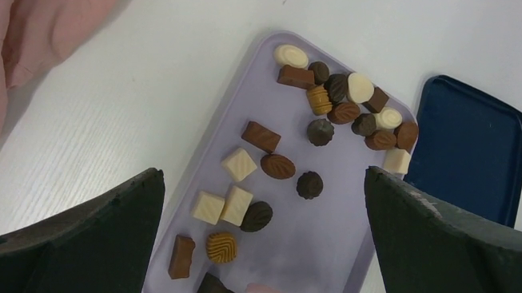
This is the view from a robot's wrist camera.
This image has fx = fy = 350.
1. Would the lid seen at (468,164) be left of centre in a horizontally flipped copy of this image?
Yes
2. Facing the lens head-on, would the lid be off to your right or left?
Left
